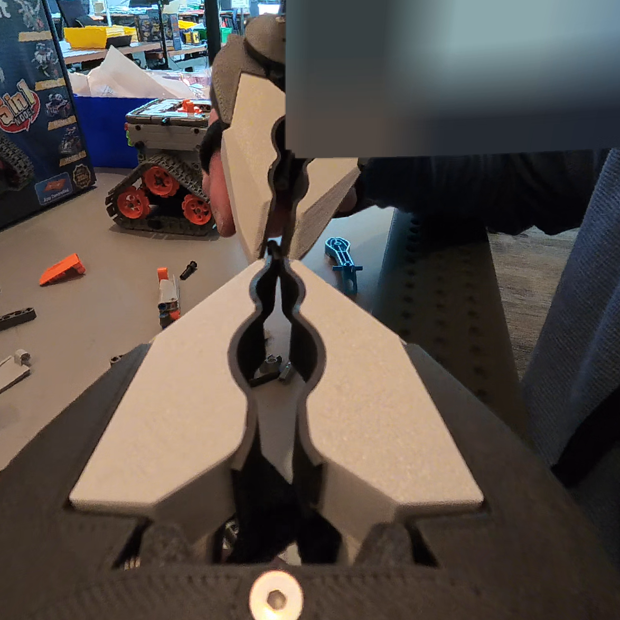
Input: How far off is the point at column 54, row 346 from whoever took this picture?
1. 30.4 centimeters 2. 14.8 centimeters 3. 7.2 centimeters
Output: 1
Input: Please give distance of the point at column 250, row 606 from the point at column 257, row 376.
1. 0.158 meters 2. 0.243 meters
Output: 2
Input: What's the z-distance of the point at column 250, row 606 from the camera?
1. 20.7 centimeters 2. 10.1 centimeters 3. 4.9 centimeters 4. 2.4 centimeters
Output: 3
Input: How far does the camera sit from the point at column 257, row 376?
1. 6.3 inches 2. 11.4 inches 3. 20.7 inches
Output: 2
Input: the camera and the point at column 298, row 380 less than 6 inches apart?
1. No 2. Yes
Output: 1
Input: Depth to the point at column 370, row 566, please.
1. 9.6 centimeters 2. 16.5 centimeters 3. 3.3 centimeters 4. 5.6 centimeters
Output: 4
